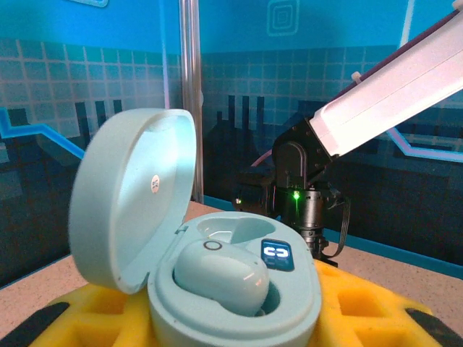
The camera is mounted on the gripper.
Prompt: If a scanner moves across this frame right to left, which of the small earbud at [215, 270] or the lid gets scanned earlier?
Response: The small earbud

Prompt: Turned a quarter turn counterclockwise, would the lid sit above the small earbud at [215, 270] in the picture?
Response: No

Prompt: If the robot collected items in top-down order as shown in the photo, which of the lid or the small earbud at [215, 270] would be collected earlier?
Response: The lid

